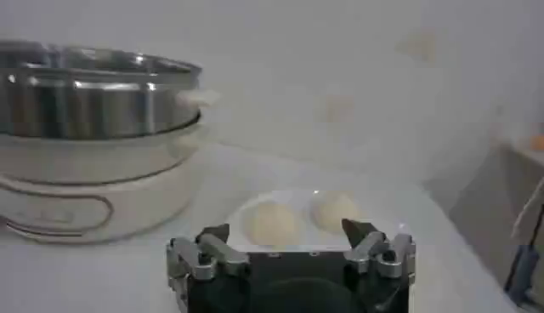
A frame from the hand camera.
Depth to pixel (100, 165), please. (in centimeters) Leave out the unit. 31.8
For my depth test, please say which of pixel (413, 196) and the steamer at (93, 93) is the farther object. pixel (413, 196)
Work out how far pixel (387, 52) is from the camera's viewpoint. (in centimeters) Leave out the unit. 61.7
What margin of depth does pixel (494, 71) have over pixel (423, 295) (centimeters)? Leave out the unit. 26.1
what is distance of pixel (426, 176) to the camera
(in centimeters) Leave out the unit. 71.3
